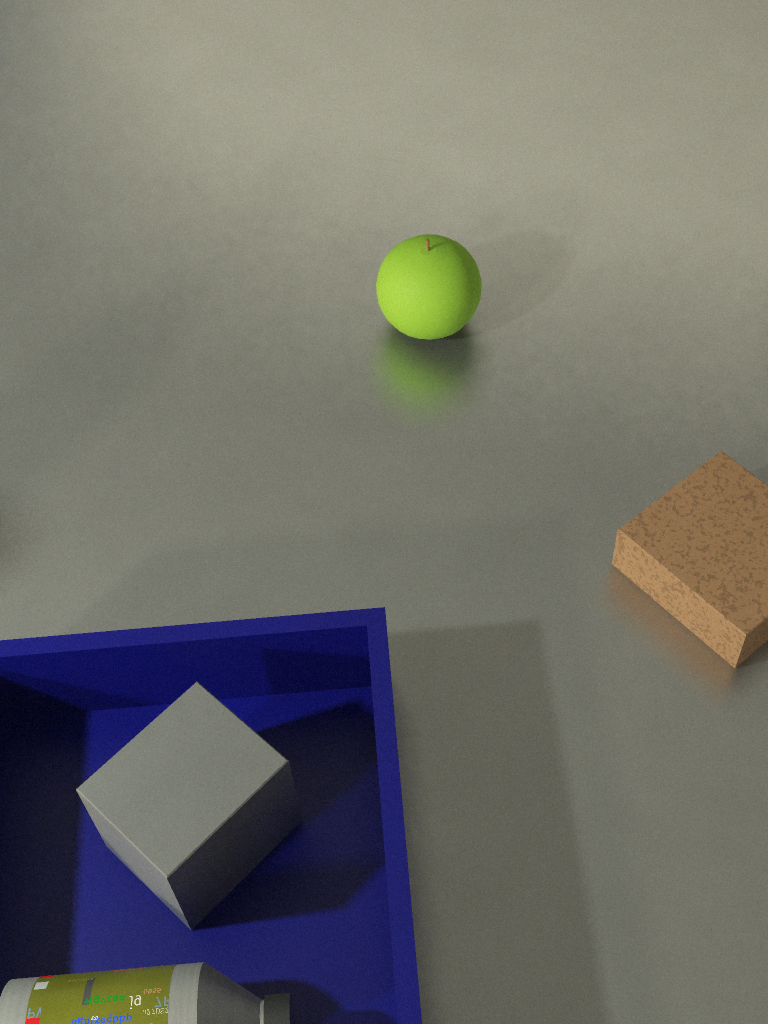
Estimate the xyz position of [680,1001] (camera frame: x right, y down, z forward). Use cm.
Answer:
(15.9, 26.2, 69.8)

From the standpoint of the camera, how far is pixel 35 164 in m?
1.147

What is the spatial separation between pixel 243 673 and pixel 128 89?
65.9 cm

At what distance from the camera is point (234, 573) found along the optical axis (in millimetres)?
877

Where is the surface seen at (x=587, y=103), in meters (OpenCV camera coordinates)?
(0.182, -0.365, 1.165)

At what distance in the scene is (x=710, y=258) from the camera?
1.039 m

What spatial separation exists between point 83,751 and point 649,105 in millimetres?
751

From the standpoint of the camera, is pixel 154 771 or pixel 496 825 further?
pixel 496 825

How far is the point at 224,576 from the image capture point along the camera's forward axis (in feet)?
2.873

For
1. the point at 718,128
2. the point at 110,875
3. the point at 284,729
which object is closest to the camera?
the point at 110,875

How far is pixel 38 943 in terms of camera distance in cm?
72.9

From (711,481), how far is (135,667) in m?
0.388

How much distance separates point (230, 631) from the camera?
76.1 cm

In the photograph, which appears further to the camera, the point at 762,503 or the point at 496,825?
the point at 762,503

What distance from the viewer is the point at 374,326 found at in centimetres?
101.0

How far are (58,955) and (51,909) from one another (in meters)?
0.027

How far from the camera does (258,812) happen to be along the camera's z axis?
2.329ft

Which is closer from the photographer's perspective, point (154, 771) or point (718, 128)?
point (154, 771)

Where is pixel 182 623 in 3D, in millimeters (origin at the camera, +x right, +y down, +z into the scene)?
(-132, 73, 855)

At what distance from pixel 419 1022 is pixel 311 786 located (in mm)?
184

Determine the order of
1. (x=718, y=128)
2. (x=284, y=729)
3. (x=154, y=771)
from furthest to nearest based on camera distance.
(x=718, y=128)
(x=284, y=729)
(x=154, y=771)

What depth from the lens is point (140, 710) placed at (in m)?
0.814

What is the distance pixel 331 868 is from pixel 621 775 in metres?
0.180
